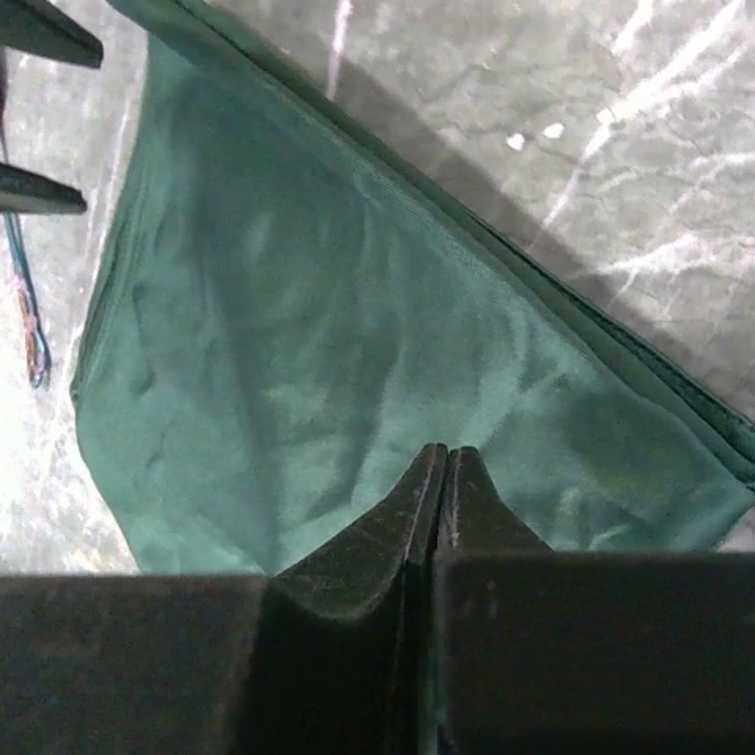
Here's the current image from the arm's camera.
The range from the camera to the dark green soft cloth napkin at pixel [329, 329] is 21.7 centimeters.
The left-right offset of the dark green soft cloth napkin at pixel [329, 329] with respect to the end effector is 4.2 centimeters left.
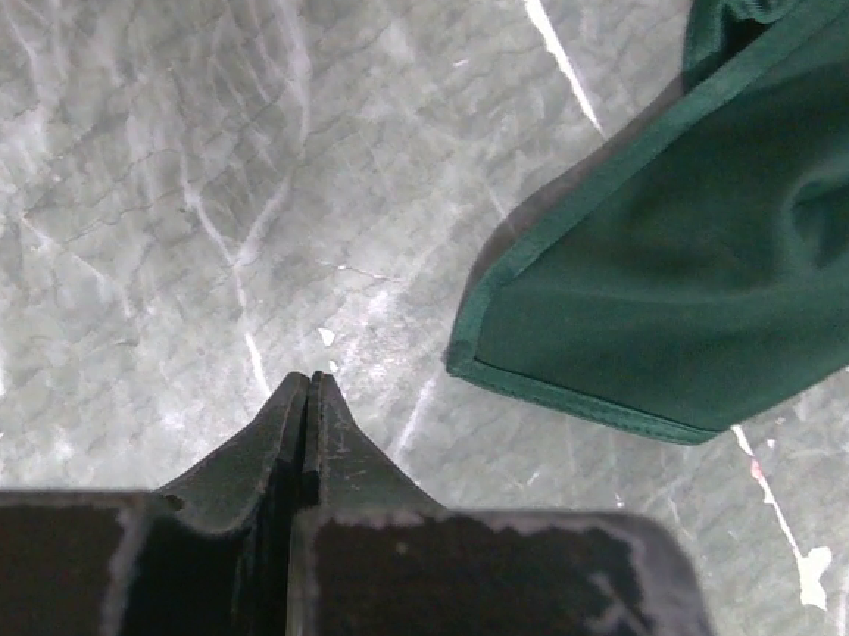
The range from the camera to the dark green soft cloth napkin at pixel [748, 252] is 18.4 centimeters.
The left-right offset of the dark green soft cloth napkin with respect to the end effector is 12.6 centimeters right.
